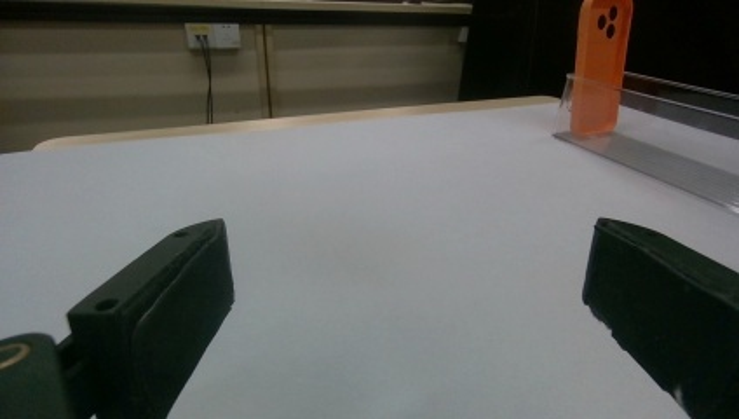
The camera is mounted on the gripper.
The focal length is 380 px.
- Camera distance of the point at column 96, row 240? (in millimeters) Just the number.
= 245
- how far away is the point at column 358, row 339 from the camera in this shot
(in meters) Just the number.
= 0.191
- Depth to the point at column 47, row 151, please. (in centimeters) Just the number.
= 34.8
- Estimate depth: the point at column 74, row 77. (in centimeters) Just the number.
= 116.2
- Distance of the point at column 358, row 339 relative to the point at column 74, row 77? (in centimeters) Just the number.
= 141.4
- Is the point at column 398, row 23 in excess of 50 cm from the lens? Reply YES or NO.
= YES
